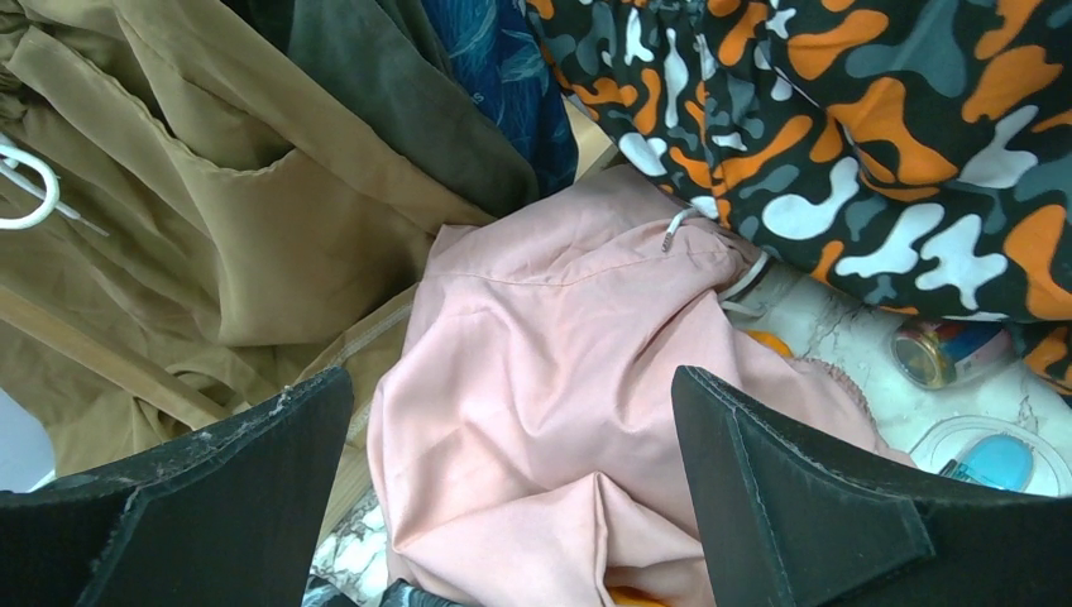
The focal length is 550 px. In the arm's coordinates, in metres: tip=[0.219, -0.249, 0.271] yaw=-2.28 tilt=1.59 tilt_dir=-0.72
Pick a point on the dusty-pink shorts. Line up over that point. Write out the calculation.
Dusty-pink shorts: at (556, 405)
Where the gripper would land: (636, 567)
Offset right in the picture ~ -0.028 m
Offset up in the picture ~ 0.077 m
Picture right, in the arm's axes = (cos(yaw), sin(yaw)) = (cos(-2.28), sin(-2.28)) = (-0.651, -0.759)
Picture up, in the arm's axes = (-sin(yaw), cos(yaw)) = (0.759, -0.651)
Move = offset right * picture right + offset up * picture up = -0.028 * (-0.651, -0.759) + 0.077 * (0.759, -0.651) = (0.077, -0.029) m
Goal = tip + move = (0.219, -0.249) + (0.077, -0.029) = (0.296, -0.278) m
Length of the move = sqrt(0.077**2 + (-0.029)**2) = 0.082 m
Lined up before the move (within 0.02 m)? 0.082 >= 0.02, so no
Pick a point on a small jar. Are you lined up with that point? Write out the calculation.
Small jar: at (929, 354)
Where the gripper would land: (636, 567)
Offset right in the picture ~ 0.187 m
Offset up in the picture ~ 0.111 m
Picture right, in the arm's axes = (cos(yaw), sin(yaw)) = (cos(-2.28), sin(-2.28)) = (-0.651, -0.759)
Picture up, in the arm's axes = (-sin(yaw), cos(yaw)) = (0.759, -0.651)
Move = offset right * picture right + offset up * picture up = 0.187 * (-0.651, -0.759) + 0.111 * (0.759, -0.651) = (-0.037, -0.214) m
Goal = tip + move = (0.219, -0.249) + (-0.037, -0.214) = (0.182, -0.463) m
Length of the move = sqrt((-0.037)**2 + (-0.214)**2) = 0.217 m
Lined up (within 0.02 m)? 0.217 >= 0.02, so no
